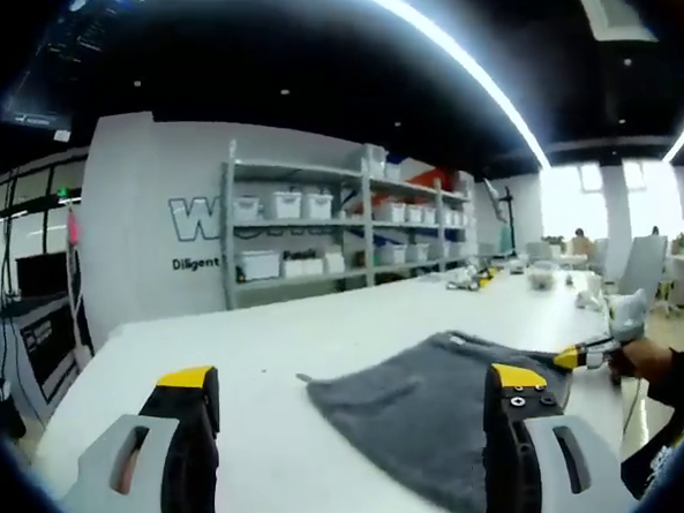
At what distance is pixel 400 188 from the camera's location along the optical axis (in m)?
3.317

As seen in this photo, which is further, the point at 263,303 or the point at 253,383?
the point at 263,303

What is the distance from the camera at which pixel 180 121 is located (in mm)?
2031

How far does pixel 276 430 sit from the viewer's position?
0.256 meters

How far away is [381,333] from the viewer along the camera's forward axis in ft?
2.037

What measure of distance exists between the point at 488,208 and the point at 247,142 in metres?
5.286

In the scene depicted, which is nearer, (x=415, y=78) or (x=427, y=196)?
(x=415, y=78)

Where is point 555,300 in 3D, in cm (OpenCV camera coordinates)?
(80.8, 16.1, 65.2)

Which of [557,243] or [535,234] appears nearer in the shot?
[557,243]

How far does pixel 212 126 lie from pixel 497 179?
625.4 cm

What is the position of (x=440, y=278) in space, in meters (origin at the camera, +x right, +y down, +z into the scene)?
(0.596, 0.132, 1.403)

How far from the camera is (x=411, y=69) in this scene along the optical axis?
1939 mm

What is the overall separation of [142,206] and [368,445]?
2737mm

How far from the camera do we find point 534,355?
0.328m

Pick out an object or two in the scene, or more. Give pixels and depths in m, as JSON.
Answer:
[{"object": "towel", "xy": [425, 401], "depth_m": 0.288}]

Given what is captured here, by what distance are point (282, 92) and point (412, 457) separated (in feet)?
9.377

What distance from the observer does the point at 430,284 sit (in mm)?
1325

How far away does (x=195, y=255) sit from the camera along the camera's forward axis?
223.3 cm
